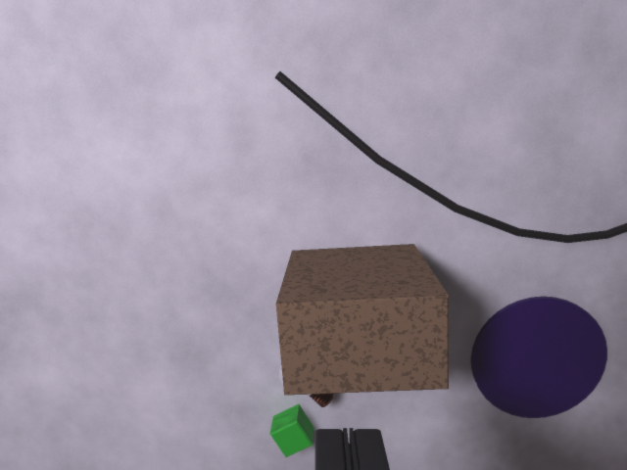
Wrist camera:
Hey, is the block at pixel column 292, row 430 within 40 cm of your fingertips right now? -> Yep.
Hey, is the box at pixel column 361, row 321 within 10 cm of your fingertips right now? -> Yep.
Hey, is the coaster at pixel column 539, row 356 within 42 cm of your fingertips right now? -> Yep.
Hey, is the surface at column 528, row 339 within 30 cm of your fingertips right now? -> Yep.
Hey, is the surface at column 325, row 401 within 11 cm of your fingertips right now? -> Nope.
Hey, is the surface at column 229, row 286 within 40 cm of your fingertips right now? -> Yep.
